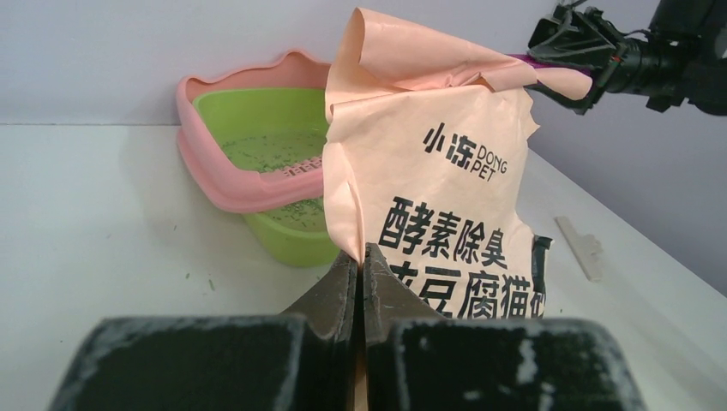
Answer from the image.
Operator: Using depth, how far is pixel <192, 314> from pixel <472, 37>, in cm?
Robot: Approx. 76.1 centimeters
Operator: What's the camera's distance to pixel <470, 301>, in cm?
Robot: Approx. 18.9 centimeters
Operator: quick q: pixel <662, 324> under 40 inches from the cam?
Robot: Yes
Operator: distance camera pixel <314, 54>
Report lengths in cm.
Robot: Approx. 65.9 centimeters
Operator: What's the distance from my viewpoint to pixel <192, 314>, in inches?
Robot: Approx. 14.3 inches
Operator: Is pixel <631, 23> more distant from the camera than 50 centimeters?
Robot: Yes
